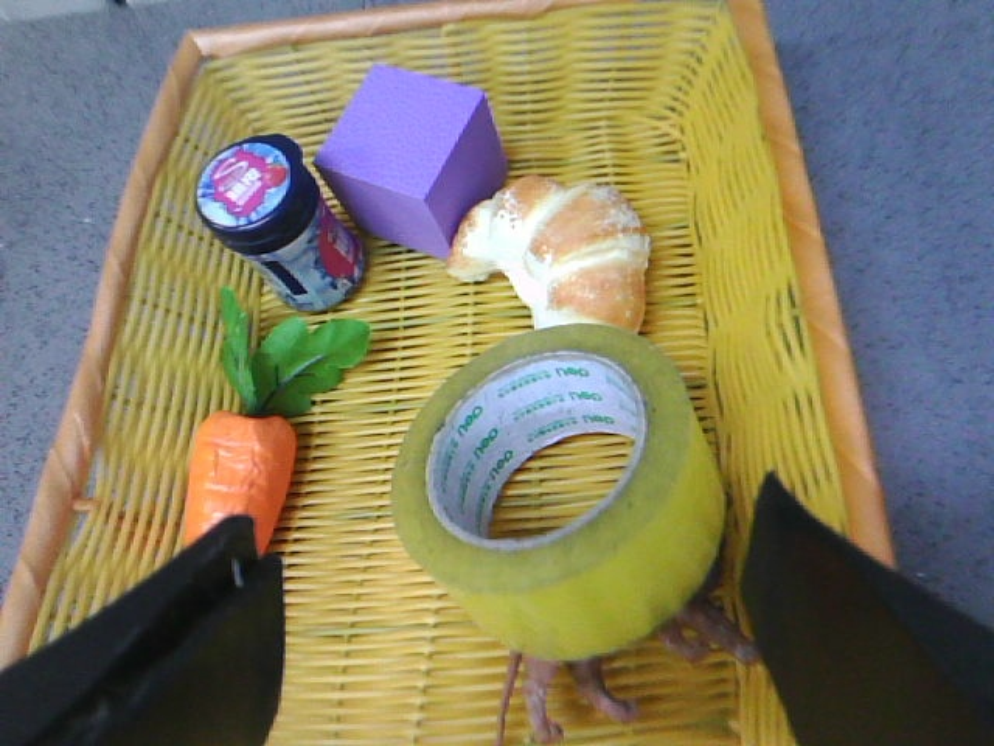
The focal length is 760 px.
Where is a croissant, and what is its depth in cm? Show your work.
Location: (567, 244)
Edge pixels: (453, 243), (646, 262)
Apparent span = √((646 − 453)² + (262 − 243)²) = 194 px
True span ≈ 8.9 cm
Depth = focal length × true span ÷ apparent span = 760 × 8.9 ÷ 194 = 34.9 cm
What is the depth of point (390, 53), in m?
0.38
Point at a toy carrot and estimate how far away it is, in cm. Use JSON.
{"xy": [243, 451], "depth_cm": 30.9}
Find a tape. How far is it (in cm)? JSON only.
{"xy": [578, 591], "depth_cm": 22.8}
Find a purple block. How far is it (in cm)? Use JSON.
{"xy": [412, 154], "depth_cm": 33.3}
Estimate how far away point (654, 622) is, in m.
0.25
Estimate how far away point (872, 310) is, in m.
0.35
